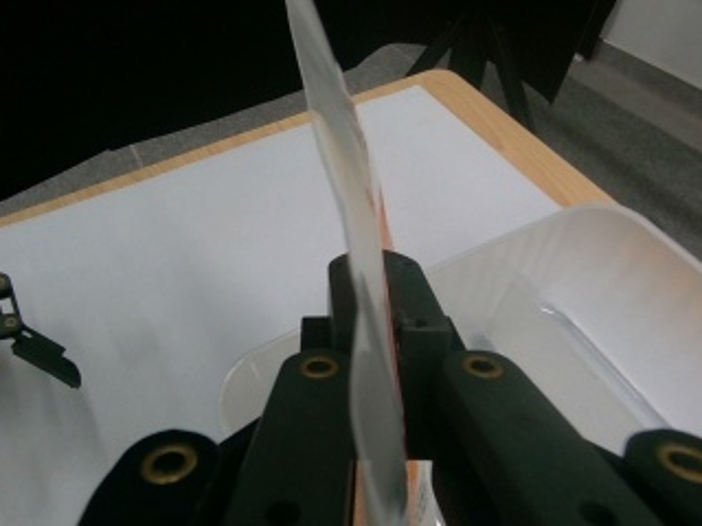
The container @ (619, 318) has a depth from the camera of 28.0 centimeters.
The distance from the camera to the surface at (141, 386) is 29.6 centimeters.
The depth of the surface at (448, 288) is 25.1 centimeters.
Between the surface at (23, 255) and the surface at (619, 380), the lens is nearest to the surface at (619, 380).
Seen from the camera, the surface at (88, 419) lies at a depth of 28.4 centimeters.
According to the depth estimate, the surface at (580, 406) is 25.8 centimeters from the camera.
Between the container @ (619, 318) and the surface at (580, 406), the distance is 5.9 centimeters.
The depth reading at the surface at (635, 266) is 26.1 centimeters.
